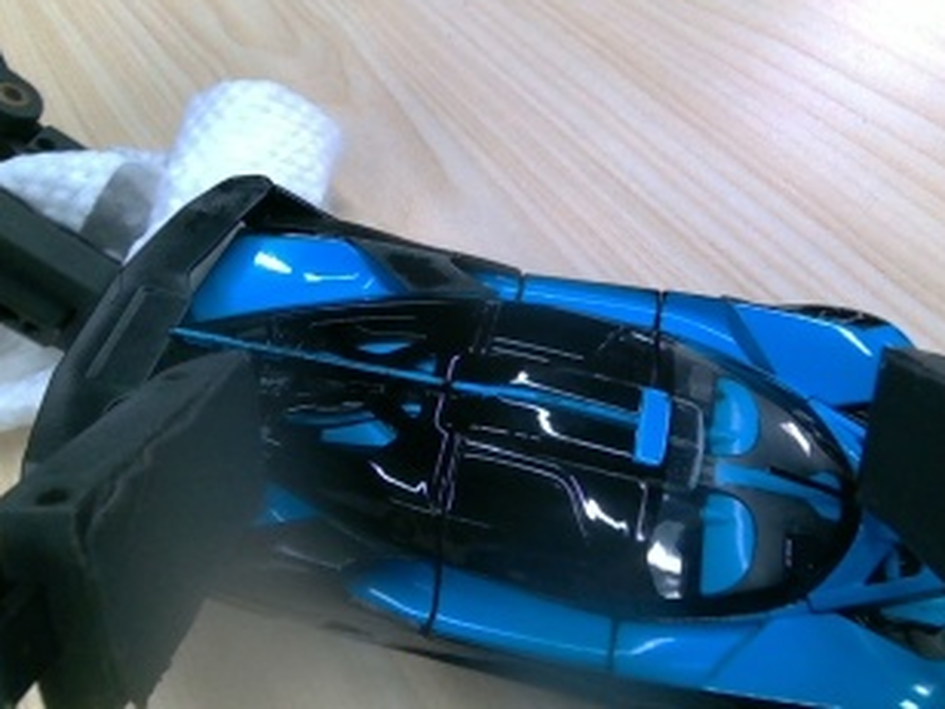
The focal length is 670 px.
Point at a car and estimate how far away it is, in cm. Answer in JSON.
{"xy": [566, 446], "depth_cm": 8.9}
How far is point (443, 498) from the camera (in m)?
0.089
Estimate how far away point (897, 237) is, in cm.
15.1
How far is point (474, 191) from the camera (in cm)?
16.3
